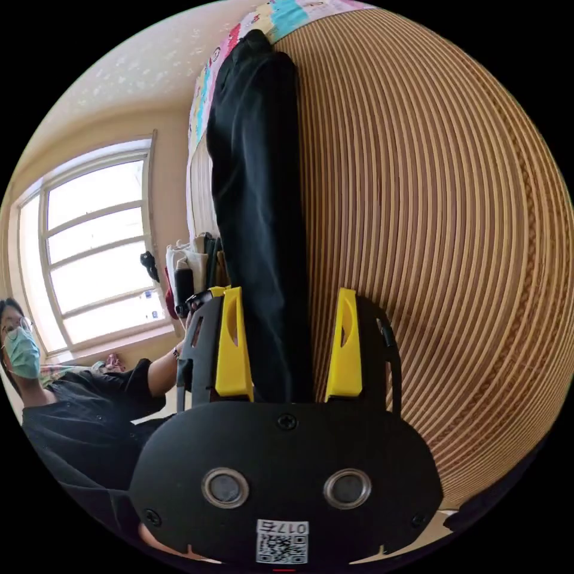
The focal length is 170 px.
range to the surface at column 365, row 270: 150 millimeters
